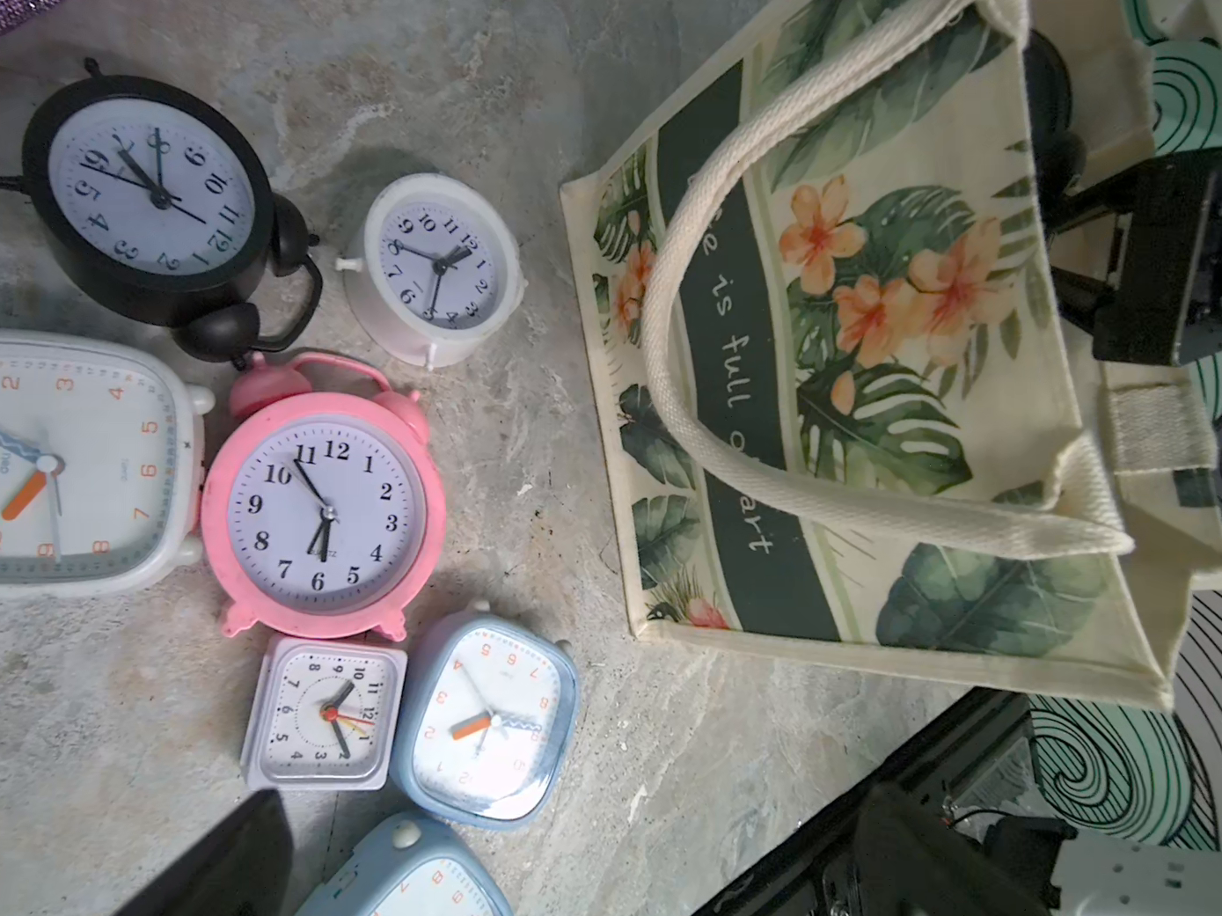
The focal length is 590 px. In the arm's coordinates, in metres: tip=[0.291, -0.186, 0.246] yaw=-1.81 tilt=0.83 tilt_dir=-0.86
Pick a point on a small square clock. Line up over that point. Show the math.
Small square clock: pixel (324, 713)
Going straight down, the gripper lands at: (327, 658)
Gap right in the image ≈ 0.000 m
Gap up in the image ≈ -0.023 m
Image right, in the arm's axes = (cos(yaw), sin(yaw)) = (cos(-1.81), sin(-1.81)) = (-0.237, -0.972)
Image up, in the arm's axes = (-sin(yaw), cos(yaw)) = (0.972, -0.237)
Move = gap right × image right + gap up × image up = 0.000 × (-0.237, -0.972) + (-0.023) × (0.972, -0.237) = (-0.022, 0.005) m
Goal = tip + move = (0.291, -0.186) + (-0.022, 0.005) = (0.269, -0.181) m
Distance to move = √((-0.022)² + 0.005²) = 0.023 m
Already lined up (within 0.02 m)? 0.023 ≥ 0.02, so no
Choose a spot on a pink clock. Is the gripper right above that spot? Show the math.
Pink clock: pixel (324, 509)
Going straight down, the gripper lands at: (327, 658)
Gap right in the image ≈ -0.007 m
Gap up in the image ≈ 0.064 m
Image right, in the arm's axes = (cos(yaw), sin(yaw)) = (cos(-1.81), sin(-1.81)) = (-0.237, -0.972)
Image up, in the arm's axes = (-sin(yaw), cos(yaw)) = (0.972, -0.237)
Move = gap right × image right + gap up × image up = -0.007 × (-0.237, -0.972) + 0.064 × (0.972, -0.237) = (0.064, -0.008) m
Goal = tip + move = (0.291, -0.186) + (0.064, -0.008) = (0.355, -0.194) m
Distance to move = √(0.064² + (-0.008)²) = 0.064 m
Lined up (within 0.02 m)? 0.064 ≥ 0.02, so no
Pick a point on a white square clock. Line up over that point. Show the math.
White square clock: pixel (26, 462)
Going straight down, the gripper lands at: (327, 658)
Gap right in the image ≈ -0.112 m
Gap up in the image ≈ 0.075 m
Image right, in the arm's axes = (cos(yaw), sin(yaw)) = (cos(-1.81), sin(-1.81)) = (-0.237, -0.972)
Image up, in the arm's axes = (-sin(yaw), cos(yaw)) = (0.972, -0.237)
Move = gap right × image right + gap up × image up = -0.112 × (-0.237, -0.972) + 0.075 × (0.972, -0.237) = (0.099, 0.091) m
Goal = tip + move = (0.291, -0.186) + (0.099, 0.091) = (0.390, -0.095) m
Distance to move = √(0.099² + 0.091²) = 0.134 m
Already lined up (within 0.02 m)? 0.134 ≥ 0.02, so no
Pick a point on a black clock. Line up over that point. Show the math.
Black clock: pixel (154, 196)
Going straight down, the gripper lands at: (327, 658)
Gap right in the image ≈ -0.083 m
Gap up in the image ≈ 0.186 m
Image right, in the arm's axes = (cos(yaw), sin(yaw)) = (cos(-1.81), sin(-1.81)) = (-0.237, -0.972)
Image up, in the arm's axes = (-sin(yaw), cos(yaw)) = (0.972, -0.237)
Move = gap right × image right + gap up × image up = -0.083 × (-0.237, -0.972) + 0.186 × (0.972, -0.237) = (0.200, 0.037) m
Goal = tip + move = (0.291, -0.186) + (0.200, 0.037) = (0.491, -0.149) m
Distance to move = √(0.200² + 0.037²) = 0.203 m
Already lined up (within 0.02 m)? 0.203 ≥ 0.02, so no
